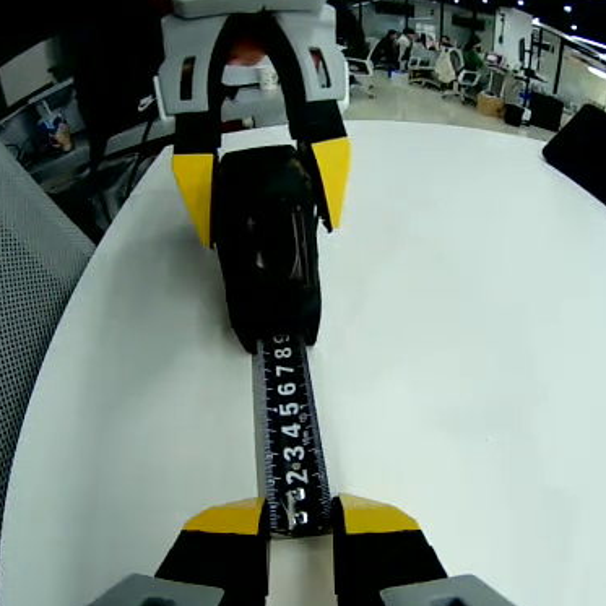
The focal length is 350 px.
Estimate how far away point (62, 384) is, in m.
0.170
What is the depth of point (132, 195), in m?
0.328
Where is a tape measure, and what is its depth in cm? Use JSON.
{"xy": [294, 458], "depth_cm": 12.9}
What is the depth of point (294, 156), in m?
0.141
